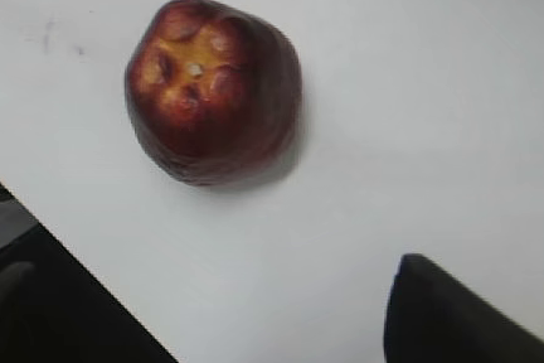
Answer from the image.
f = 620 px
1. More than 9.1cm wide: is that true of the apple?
no
